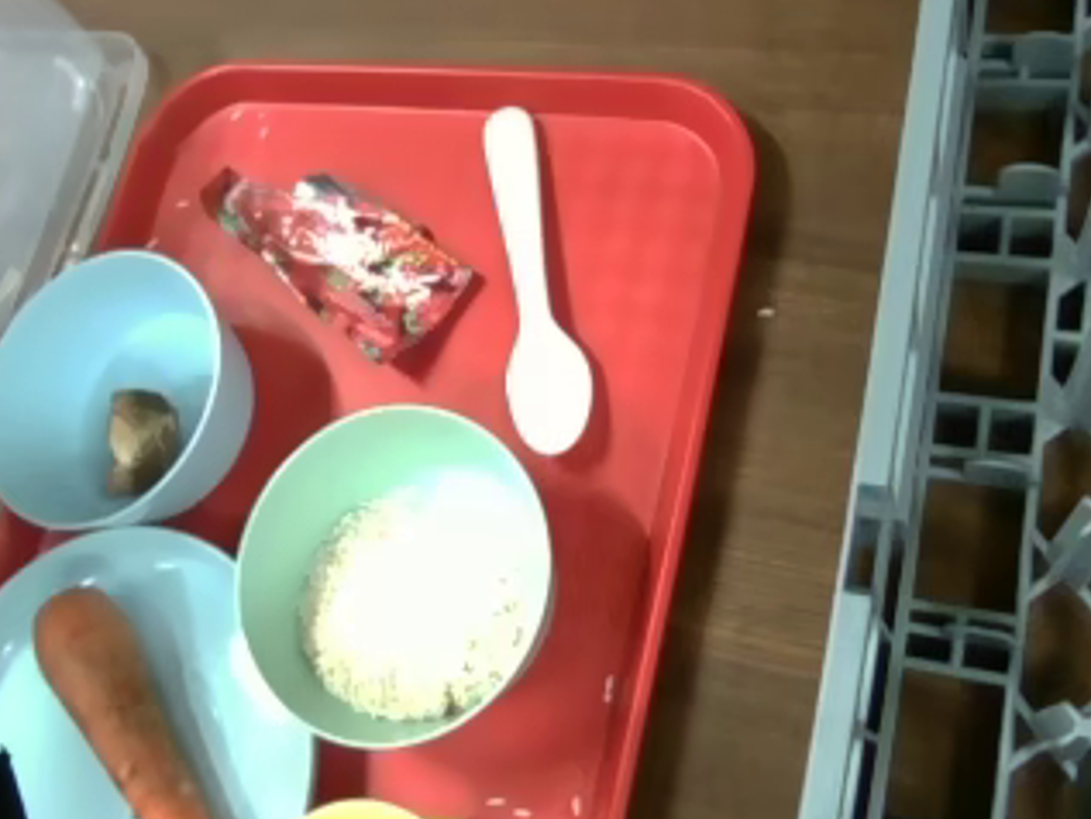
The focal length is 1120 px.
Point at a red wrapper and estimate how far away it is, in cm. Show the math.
Pixel: (359, 263)
Endpoints: (296, 290), (375, 204)
Span in the image = sqrt((375 - 296)^2 + (290 - 204)^2) = 117 px
True span ≈ 5.0 cm
Depth = focal length * true span / span in the image = 1120 * 5.0 / 117 = 47.9 cm
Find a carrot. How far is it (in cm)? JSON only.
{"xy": [91, 662], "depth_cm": 42.5}
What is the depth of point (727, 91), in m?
0.46
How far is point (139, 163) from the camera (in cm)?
53.0
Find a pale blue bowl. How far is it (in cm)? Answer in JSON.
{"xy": [115, 332], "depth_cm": 48.0}
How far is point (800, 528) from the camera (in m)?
0.39
